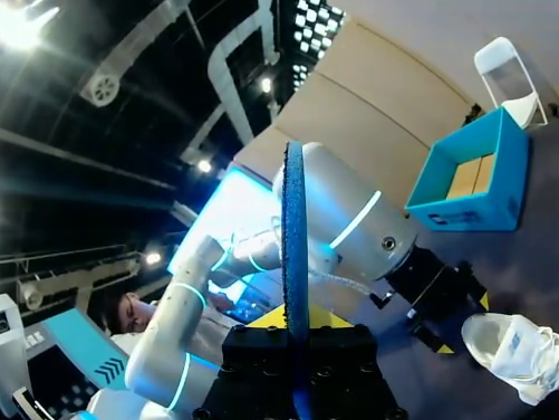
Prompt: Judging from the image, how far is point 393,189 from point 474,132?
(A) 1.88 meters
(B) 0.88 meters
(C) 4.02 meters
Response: A

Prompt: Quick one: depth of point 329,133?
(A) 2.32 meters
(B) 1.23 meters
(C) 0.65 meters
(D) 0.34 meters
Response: A

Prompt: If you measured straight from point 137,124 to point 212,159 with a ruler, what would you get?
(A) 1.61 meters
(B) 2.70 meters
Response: B

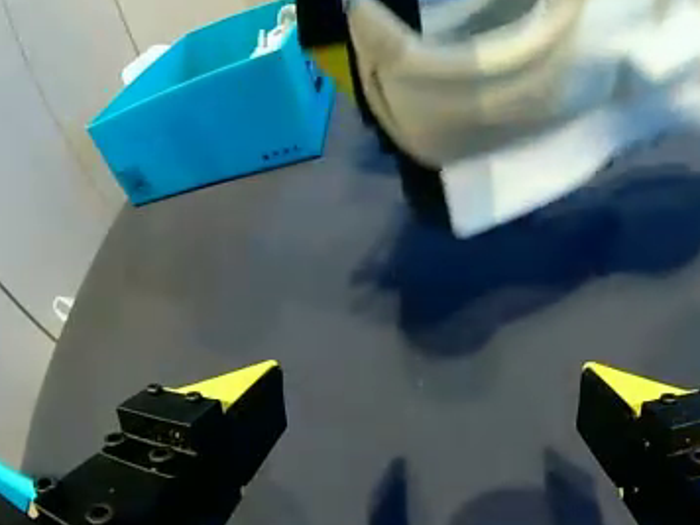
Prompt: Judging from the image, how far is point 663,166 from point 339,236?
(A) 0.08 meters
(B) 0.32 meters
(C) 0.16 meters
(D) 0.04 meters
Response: B

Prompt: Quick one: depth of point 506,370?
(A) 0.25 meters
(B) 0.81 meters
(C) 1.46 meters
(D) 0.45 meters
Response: A

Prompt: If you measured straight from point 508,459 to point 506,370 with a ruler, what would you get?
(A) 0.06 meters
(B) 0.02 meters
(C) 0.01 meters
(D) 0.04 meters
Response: A

